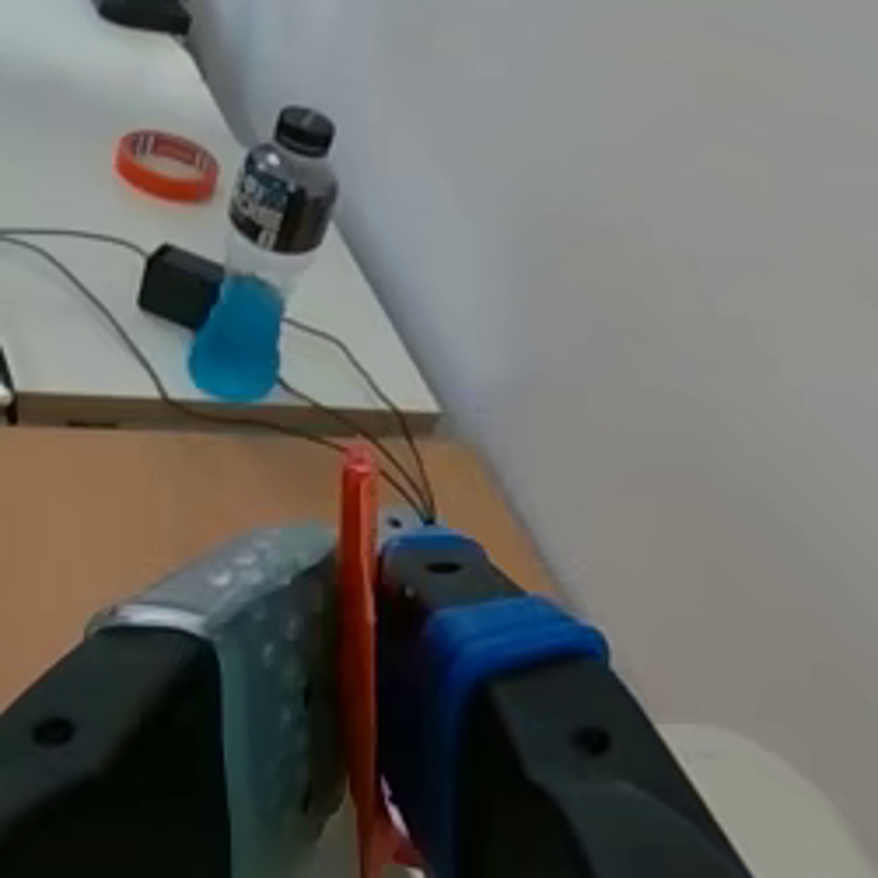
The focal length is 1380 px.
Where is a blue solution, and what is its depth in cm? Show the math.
Position in the image: (239, 344)
Edges: (231, 400), (240, 275)
Span in the image = sqrt((240 - 231)^2 + (400 - 275)^2) = 125 px
Physical span: about 9.5 cm
Depth = focal length * physical span / span in the image = 1380 * 9.5 / 125 = 104.9 cm
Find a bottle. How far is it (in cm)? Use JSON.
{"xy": [285, 190], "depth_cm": 93.2}
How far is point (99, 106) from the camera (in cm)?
130.0
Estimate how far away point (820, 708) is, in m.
0.805
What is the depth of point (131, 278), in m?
1.104
